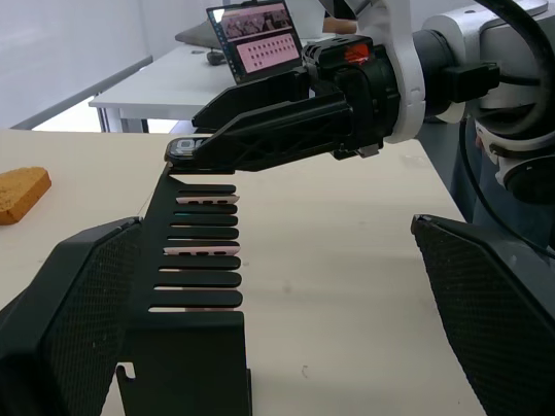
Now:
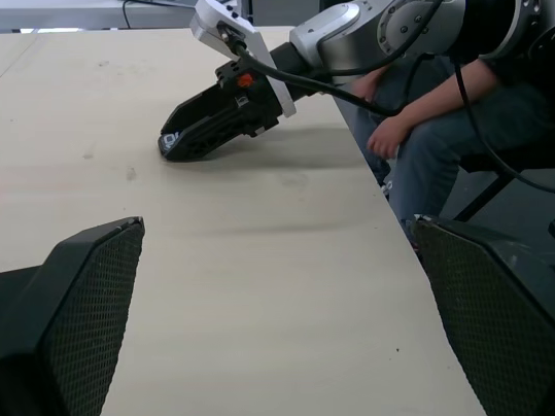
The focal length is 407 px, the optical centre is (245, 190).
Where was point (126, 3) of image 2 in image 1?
hidden
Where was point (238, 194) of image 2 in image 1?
[389, 318]
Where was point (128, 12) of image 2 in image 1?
hidden
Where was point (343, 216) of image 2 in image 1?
hidden
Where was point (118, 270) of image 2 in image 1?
on the gripper
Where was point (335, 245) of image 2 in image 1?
hidden
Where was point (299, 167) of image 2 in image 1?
hidden
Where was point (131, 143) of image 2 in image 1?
[283, 254]
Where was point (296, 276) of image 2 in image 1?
out of view
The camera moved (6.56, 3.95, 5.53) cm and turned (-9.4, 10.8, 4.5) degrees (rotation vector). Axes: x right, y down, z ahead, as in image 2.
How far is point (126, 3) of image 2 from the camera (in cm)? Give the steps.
Match in image 1: hidden, so can't triangulate
Depth by eye ≈ 88.2 cm
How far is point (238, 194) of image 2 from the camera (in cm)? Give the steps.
Match in image 1: (389, 318)
Lens distortion: small
Without the rotation = (389, 318) rotated by (9.4, -10.8, -4.5) degrees = (310, 236)
Disparity in x = 310 − 238 = 72 px
Pixels from centre = 310 − 245 = 65 px
Depth = (focal length × move right − pixels from centre × move ahead) / disparity = (407 × 6.56 − 65 × 5.53) / 72 = (2669.92 − 359.45) / 72 = 2310.47 / 72 = 32.1 cm
